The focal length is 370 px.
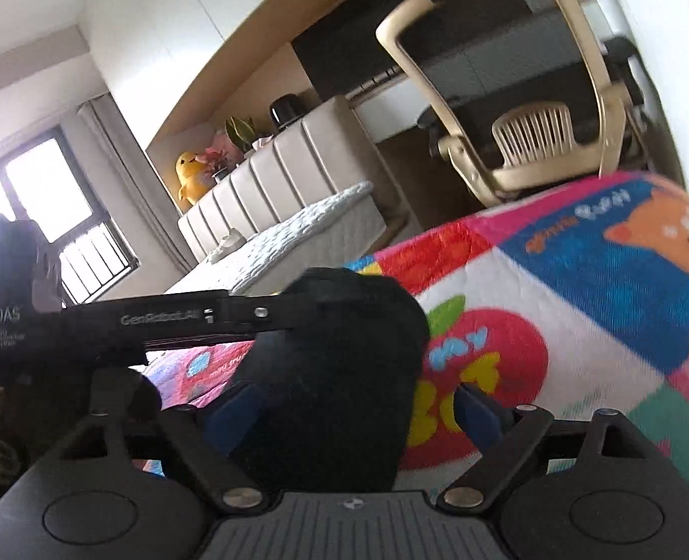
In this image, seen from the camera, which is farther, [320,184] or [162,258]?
[162,258]

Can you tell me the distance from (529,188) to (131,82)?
2.18 metres

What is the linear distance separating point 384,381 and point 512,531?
0.11 m

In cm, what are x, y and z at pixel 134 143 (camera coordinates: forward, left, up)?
(259.1, 171.8, 114.0)

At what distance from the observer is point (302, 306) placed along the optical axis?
0.17m

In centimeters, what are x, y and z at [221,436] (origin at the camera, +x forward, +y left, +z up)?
(10.1, 3.7, -4.6)

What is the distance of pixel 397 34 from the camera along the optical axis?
70.3 cm

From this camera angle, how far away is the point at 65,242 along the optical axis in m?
2.33

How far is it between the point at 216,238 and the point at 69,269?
150.5 cm

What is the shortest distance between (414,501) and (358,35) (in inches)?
67.27

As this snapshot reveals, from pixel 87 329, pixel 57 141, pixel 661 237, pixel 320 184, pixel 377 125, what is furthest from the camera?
pixel 57 141

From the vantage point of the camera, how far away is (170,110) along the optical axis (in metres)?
1.74

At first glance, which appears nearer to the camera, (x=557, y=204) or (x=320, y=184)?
(x=557, y=204)

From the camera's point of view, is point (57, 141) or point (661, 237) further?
point (57, 141)

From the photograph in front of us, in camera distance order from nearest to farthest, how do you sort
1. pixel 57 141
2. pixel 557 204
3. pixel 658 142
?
pixel 557 204, pixel 658 142, pixel 57 141

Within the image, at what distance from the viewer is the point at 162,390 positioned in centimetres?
41.9

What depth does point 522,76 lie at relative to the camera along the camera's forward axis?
679 mm

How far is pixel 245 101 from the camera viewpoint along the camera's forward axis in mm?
2025

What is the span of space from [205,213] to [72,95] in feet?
5.70

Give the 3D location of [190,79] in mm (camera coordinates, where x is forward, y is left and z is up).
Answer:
(1537, 753, 986)

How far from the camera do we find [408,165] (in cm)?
137.5

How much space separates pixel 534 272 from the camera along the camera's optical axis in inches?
9.38

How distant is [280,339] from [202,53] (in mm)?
1747
